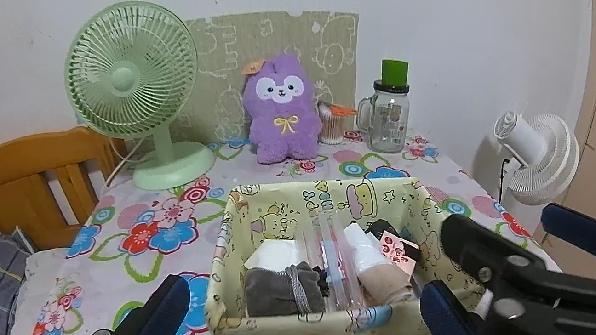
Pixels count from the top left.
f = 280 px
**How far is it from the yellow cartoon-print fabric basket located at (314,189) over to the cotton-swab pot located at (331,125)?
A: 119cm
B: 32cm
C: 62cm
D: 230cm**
B

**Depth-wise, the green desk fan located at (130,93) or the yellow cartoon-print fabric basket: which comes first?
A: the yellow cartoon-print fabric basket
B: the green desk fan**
A

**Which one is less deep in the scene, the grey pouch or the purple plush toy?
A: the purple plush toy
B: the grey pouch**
B

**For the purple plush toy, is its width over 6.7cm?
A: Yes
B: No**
A

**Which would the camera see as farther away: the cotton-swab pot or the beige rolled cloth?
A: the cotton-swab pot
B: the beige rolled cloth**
A

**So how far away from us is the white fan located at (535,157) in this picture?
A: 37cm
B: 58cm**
B

